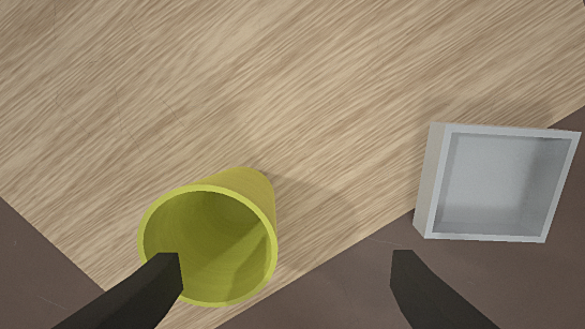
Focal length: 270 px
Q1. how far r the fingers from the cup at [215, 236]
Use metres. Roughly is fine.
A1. That's about 0.09 m.

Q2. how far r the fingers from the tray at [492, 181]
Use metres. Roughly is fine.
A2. That's about 0.18 m.

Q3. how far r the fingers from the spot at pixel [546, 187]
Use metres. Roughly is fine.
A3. That's about 0.20 m.

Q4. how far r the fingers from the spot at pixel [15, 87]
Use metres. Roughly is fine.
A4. That's about 0.22 m.

